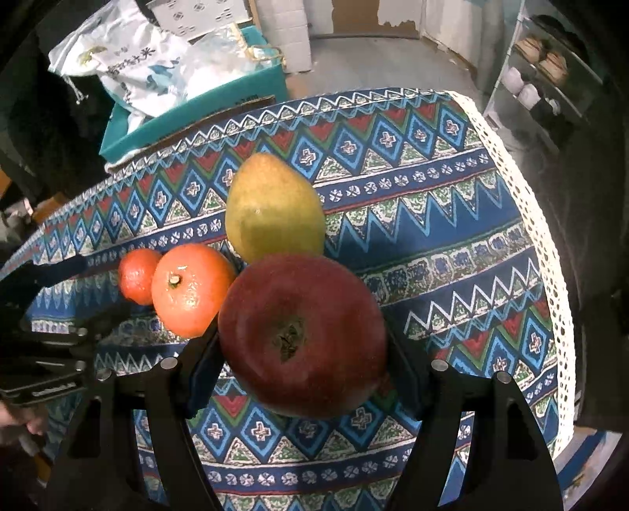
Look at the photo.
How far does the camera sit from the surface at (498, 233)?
Depth: 14.4 cm.
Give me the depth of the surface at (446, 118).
Estimated at 17.7 cm.
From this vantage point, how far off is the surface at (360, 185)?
Close to 18.6 cm.
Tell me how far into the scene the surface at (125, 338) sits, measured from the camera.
17.0 cm, roughly.
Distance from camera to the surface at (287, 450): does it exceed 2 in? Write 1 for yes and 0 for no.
1
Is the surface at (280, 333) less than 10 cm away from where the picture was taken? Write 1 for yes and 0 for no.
1
